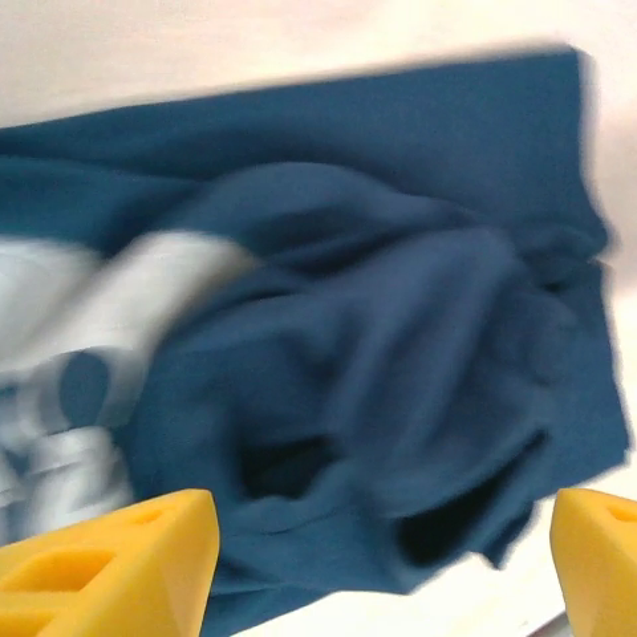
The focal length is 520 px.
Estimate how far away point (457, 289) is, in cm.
20.2
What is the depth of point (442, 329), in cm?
19.7
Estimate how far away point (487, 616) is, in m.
0.295
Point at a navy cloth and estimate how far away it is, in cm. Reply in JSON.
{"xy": [377, 398], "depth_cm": 19.1}
